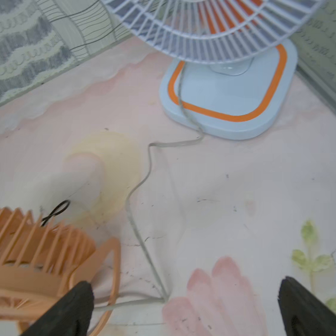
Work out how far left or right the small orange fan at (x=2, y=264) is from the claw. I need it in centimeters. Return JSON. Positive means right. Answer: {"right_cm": -14.5}
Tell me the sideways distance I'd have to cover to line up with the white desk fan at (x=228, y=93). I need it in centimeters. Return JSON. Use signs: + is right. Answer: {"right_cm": 6.4}
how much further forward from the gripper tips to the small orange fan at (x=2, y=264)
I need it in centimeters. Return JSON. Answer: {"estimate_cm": 4.9}
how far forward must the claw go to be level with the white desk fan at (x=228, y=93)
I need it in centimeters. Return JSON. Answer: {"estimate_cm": 25.6}
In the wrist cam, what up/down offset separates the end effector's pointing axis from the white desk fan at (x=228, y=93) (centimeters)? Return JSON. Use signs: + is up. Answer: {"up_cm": 5.6}
